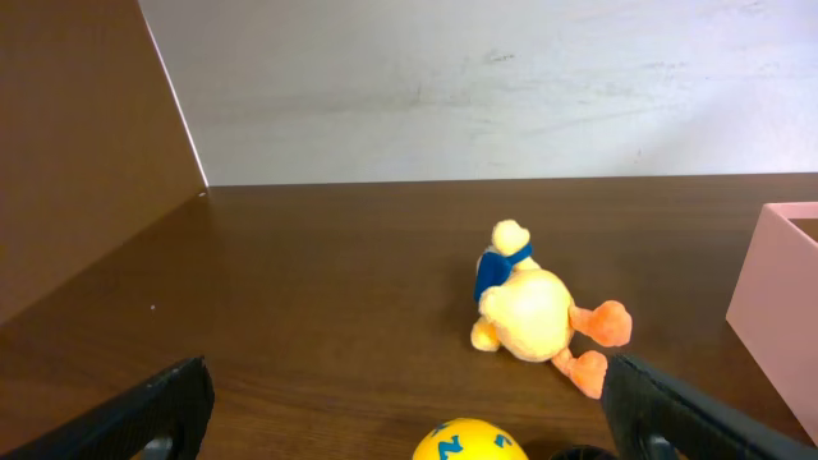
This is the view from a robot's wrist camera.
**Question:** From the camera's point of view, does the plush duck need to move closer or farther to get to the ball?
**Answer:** Closer

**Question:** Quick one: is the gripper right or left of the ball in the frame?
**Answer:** Left

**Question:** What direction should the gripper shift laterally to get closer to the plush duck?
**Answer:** Right

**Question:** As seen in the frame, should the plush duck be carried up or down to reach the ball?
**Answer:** Down

